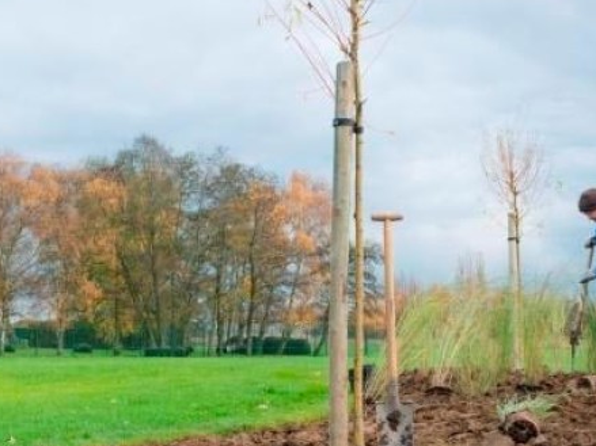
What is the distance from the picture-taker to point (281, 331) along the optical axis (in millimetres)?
43644

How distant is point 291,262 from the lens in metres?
41.8

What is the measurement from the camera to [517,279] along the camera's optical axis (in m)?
10.9

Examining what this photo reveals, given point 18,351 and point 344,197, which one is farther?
point 18,351

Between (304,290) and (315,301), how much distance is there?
58 centimetres

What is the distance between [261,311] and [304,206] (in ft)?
14.5

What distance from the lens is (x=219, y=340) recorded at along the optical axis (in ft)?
139

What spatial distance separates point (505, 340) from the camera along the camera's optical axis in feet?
33.7

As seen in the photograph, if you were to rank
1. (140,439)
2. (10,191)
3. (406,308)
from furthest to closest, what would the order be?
(10,191), (406,308), (140,439)

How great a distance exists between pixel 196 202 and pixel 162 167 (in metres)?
1.87

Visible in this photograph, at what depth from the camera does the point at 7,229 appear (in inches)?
1544

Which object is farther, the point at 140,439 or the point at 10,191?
the point at 10,191

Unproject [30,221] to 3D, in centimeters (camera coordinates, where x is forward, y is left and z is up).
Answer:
(4001, 972, 6)

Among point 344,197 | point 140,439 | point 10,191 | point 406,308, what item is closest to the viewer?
point 344,197

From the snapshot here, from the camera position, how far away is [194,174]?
42941mm

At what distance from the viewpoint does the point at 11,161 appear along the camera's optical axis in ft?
135

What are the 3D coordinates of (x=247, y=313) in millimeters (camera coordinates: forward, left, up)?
(42291, 1904, -3424)

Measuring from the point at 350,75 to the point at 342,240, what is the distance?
0.78 meters

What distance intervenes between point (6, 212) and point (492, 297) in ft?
103

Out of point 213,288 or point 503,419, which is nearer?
point 503,419

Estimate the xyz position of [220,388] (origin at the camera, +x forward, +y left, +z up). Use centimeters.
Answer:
(1275, 88, -189)

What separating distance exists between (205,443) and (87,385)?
8.13 metres

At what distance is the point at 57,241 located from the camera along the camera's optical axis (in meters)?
40.7
